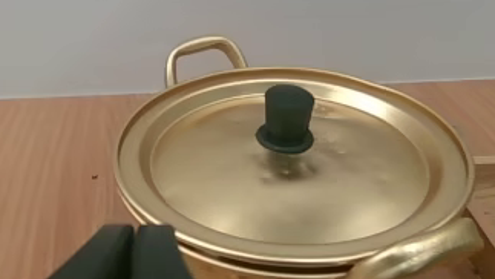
Q: distance between the black knob at pixel (284, 134) and the pot at pixel (310, 189)?
A. 10.4 cm
B. 4.8 cm
C. 3.3 cm
D. 7.1 cm
C

How far does the black knob extend at its longest?
A. 6.8 cm
B. 3.2 cm
B

Work out how far the pot is from the camera's viewpoint.
A. 2.7 cm
B. 5.7 cm
C. 12.3 cm
D. 26.1 cm
D

Hey, how wide's the black knob?
A. 2.1 cm
B. 4.4 cm
A

